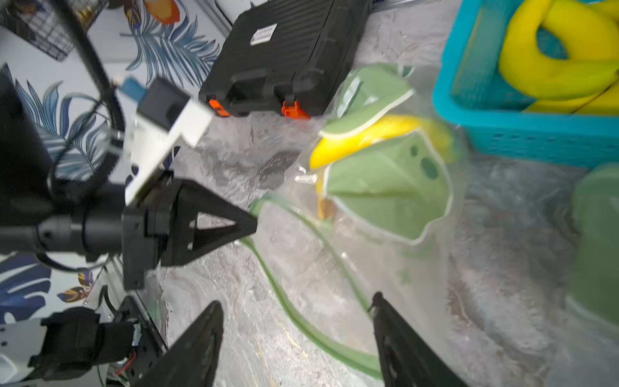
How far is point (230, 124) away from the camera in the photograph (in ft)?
1.81

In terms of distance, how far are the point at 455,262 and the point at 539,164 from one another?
0.13 metres

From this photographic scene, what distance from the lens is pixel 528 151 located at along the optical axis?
0.702 ft

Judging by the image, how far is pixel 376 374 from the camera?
0.743 feet

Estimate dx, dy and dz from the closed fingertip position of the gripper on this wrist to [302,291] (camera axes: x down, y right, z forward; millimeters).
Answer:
(80, 3, 204)

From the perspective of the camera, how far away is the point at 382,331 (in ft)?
0.28

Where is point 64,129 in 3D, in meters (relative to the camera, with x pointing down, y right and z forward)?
(-0.135, -0.574, 0.526)

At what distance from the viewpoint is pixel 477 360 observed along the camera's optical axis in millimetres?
196

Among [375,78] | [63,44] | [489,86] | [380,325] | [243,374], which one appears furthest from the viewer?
[63,44]

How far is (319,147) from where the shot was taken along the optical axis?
24.4cm

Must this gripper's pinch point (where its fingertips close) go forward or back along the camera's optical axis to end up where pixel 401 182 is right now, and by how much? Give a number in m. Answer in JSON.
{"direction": "forward", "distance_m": 0.080}

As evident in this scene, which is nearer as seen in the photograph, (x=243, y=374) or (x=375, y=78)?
(x=375, y=78)

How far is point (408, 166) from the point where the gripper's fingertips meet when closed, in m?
0.14

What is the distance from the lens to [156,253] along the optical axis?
16.3 centimetres

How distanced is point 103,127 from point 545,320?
0.87 m

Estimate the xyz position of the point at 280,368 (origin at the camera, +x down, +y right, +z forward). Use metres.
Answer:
(0.214, -0.025, 0.276)

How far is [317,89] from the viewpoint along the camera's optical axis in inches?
13.67

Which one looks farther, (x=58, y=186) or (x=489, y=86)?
(x=489, y=86)

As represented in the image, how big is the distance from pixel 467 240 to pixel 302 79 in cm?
30.1

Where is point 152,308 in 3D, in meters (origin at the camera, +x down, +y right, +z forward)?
(0.228, -0.301, 0.443)

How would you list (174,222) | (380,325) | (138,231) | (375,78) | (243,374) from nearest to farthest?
(380,325)
(138,231)
(174,222)
(375,78)
(243,374)

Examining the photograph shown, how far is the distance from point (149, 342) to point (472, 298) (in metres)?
0.51

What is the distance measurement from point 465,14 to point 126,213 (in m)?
0.34

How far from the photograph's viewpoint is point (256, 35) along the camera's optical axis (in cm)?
49.2

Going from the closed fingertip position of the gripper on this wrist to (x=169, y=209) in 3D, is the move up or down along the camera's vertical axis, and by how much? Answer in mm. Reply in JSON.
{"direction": "up", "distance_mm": 37}

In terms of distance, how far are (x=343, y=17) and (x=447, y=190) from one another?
0.34m

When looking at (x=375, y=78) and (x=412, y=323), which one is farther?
(x=375, y=78)
